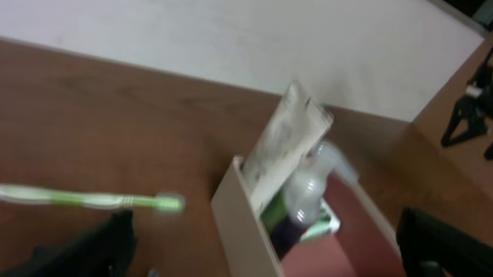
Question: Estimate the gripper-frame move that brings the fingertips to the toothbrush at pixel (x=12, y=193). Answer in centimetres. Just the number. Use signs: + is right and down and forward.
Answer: -25.8, 11.7, 15.3

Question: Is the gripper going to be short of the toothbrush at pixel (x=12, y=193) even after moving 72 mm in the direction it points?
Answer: Yes

